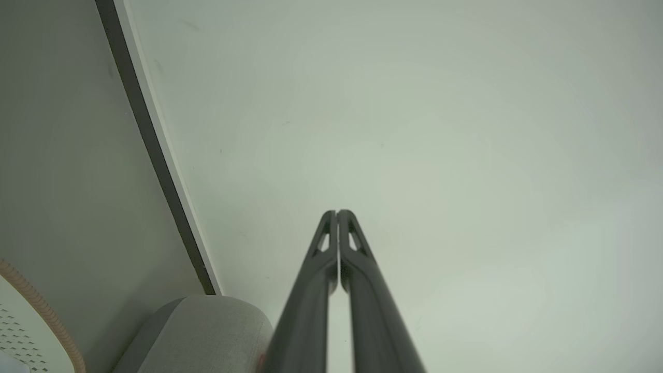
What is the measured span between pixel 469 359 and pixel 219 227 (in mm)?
1271

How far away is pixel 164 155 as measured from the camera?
25.56 inches

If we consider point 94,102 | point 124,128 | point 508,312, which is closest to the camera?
point 94,102

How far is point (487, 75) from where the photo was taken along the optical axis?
54.2 centimetres

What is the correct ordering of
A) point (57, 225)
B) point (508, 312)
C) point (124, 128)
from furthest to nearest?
point (508, 312) → point (124, 128) → point (57, 225)

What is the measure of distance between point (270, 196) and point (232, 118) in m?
0.231

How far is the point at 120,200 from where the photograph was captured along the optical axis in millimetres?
579

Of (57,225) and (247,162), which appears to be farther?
(247,162)

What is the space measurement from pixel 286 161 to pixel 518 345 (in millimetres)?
1298

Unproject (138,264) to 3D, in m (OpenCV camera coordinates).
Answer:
(-0.499, 0.170, 0.636)

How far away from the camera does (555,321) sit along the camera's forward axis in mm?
996

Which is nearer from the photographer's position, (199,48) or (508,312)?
(199,48)

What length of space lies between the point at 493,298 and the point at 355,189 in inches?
27.94

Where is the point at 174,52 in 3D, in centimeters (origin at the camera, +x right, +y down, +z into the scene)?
(-34.3, -32.0, 53.4)

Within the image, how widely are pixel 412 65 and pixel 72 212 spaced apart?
0.750 metres

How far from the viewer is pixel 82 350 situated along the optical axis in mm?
467

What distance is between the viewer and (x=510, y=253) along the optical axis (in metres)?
0.803

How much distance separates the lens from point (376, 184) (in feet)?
2.283

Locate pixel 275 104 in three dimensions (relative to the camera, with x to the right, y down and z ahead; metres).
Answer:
(-0.132, -0.220, 0.591)

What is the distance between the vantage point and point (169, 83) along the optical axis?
568 mm

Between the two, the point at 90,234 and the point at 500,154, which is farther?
the point at 500,154

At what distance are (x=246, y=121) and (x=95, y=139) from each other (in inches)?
12.33

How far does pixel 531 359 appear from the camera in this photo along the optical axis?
1.159 meters
